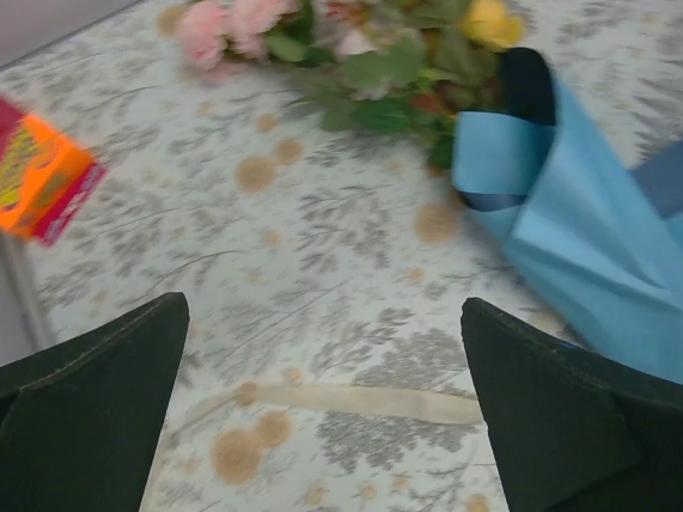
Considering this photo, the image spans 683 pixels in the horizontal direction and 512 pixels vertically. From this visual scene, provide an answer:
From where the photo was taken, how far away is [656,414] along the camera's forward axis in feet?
0.207

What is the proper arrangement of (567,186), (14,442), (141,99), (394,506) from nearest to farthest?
(14,442) → (567,186) → (394,506) → (141,99)

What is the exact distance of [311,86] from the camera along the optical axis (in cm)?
44.4

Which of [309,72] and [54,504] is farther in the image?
[309,72]

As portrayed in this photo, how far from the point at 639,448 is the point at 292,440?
15.24 inches

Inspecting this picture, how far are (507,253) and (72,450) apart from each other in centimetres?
36.2

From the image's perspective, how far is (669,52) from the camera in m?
0.465

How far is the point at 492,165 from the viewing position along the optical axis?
1.304 feet

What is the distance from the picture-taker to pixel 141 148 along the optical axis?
1.559 ft

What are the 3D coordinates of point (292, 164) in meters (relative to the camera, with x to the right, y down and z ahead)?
(-0.049, -0.091, 0.464)

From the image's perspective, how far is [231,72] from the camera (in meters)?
0.485

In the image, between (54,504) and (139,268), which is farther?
(139,268)

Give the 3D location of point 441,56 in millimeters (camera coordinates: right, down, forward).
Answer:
(86, -171, 401)

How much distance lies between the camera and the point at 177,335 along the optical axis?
14.0 cm

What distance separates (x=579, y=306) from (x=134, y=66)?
494 millimetres

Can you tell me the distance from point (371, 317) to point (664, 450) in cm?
37.3

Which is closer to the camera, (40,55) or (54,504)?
(54,504)

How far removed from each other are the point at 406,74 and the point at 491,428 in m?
0.326

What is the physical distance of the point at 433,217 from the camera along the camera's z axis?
1.467 ft

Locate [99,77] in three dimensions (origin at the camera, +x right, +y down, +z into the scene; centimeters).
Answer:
(-26.1, -19.3, 49.2)

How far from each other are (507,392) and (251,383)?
348 millimetres

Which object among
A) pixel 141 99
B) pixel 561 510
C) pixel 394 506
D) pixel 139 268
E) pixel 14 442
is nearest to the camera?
pixel 14 442

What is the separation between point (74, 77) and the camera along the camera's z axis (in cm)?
49.4
